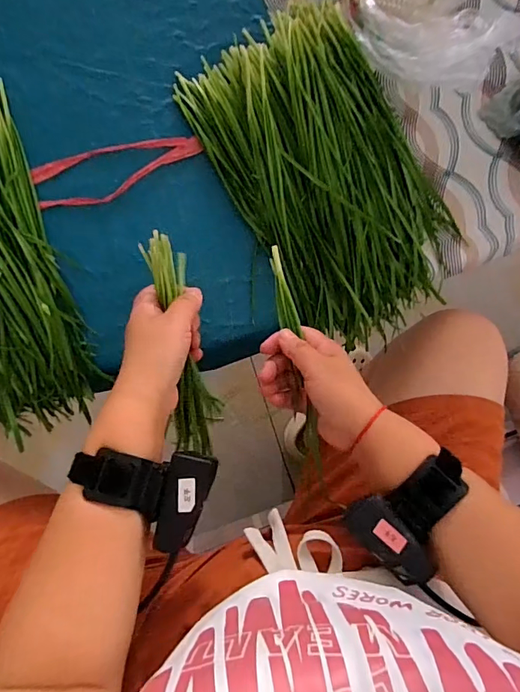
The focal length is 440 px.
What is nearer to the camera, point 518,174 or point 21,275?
point 21,275

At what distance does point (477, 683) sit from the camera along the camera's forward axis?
18.7cm

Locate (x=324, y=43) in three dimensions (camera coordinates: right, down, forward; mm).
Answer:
(64, -301, 442)

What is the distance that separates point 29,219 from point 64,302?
89 millimetres

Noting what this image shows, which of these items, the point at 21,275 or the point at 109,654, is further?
the point at 21,275

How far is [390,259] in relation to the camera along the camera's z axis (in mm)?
465

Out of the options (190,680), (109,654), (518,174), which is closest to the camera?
(190,680)

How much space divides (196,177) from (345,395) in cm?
27.6

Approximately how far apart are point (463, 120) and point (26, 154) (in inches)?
18.62

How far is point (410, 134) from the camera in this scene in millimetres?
494

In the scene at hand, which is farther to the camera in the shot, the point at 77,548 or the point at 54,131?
the point at 54,131

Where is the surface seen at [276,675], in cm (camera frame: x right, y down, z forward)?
(0.8, 14.8, 19.8)

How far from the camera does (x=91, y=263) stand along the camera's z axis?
456mm

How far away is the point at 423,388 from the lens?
49.6 cm

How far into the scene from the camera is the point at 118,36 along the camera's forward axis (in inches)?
18.42

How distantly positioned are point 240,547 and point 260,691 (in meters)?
0.211

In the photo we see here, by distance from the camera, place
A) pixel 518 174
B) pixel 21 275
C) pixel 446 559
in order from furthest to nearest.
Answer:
pixel 518 174, pixel 21 275, pixel 446 559

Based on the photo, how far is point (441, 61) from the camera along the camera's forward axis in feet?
1.350

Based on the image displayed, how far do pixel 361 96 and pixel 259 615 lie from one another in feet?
1.527

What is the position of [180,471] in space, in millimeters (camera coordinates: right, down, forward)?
(-58, 92, 326)

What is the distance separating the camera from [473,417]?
1.521 feet

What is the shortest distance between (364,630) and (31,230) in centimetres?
44.0

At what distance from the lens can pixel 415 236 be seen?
1.548 feet
